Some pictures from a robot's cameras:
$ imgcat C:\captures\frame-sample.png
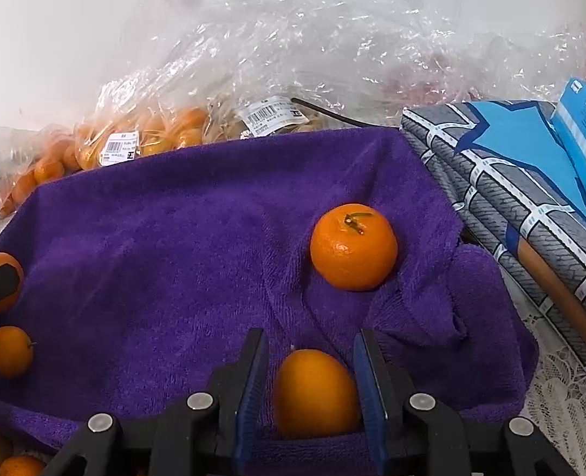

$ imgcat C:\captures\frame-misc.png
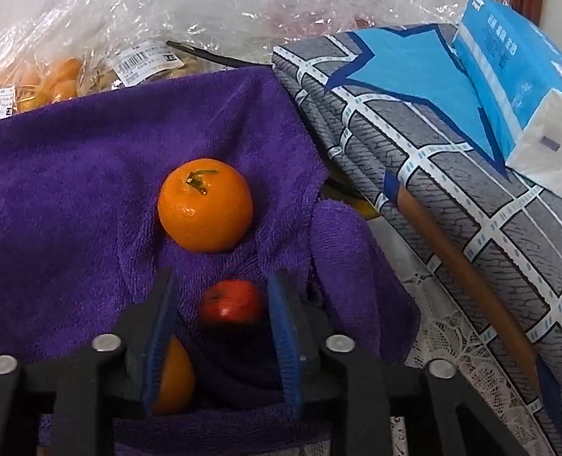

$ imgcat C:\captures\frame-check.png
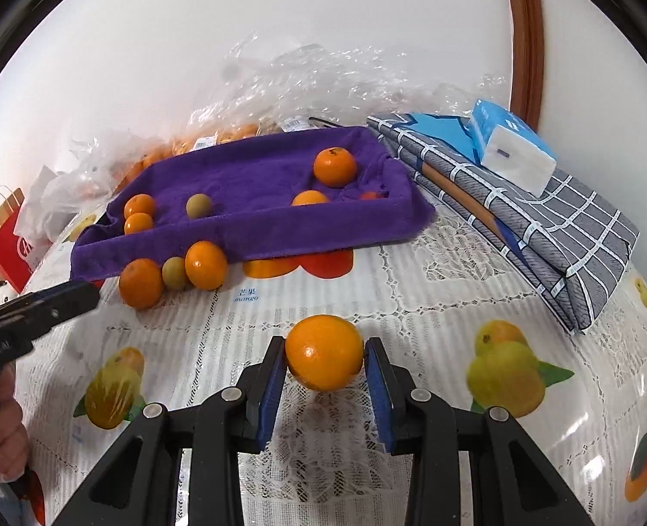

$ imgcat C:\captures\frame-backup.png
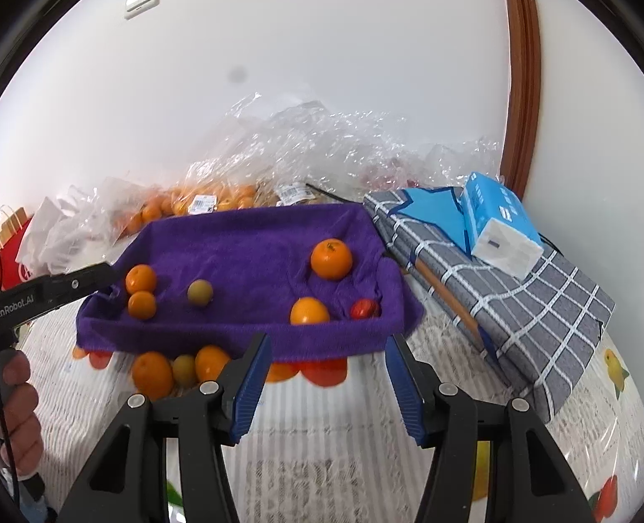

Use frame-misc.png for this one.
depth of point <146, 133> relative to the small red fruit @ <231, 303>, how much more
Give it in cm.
9.9
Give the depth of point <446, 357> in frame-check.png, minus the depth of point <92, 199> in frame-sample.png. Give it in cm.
-11.8
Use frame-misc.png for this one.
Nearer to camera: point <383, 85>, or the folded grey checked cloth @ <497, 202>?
folded grey checked cloth @ <497, 202>
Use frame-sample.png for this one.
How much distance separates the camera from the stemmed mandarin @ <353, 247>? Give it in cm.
14.6
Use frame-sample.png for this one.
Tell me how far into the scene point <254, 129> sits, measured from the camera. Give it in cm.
26.8
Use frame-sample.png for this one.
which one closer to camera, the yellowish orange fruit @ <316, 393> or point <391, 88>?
yellowish orange fruit @ <316, 393>
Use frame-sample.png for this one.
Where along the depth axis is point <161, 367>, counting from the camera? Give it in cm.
14.3
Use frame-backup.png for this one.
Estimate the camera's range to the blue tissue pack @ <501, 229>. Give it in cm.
22.5
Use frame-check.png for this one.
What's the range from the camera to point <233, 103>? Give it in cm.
40.1
